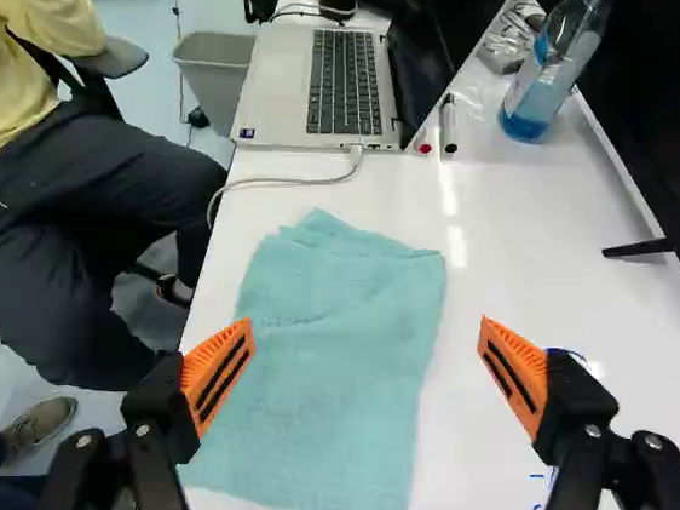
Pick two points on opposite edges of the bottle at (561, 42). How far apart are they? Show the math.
Real size ~ 6.9 cm
Edges: (540, 30), (590, 59)
Size in pixels = sqrt((590 - 540)**2 + (59 - 30)**2) = 58 px
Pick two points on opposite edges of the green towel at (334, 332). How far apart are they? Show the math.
Real size ~ 23.5 cm
Edges: (289, 509), (361, 231)
Size in pixels = sqrt((361 - 289)**2 + (509 - 231)**2) = 287 px
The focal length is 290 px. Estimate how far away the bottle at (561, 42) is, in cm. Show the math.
Depth = focal length * real size / size in pixels = 290 * 6.9 / 58 = 34.5 cm
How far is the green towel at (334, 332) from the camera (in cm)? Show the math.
Depth = focal length * real size / size in pixels = 290 * 23.5 / 287 = 23.7 cm
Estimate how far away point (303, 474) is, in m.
0.201
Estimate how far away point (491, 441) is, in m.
0.235
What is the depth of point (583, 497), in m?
0.083
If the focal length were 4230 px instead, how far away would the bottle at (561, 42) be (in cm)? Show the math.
Depth = focal length * real size / size in pixels = 4230 * 6.9 / 58 = 503.2 cm
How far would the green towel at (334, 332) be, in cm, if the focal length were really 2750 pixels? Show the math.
Depth = focal length * real size / size in pixels = 2750 * 23.5 / 287 = 225.2 cm
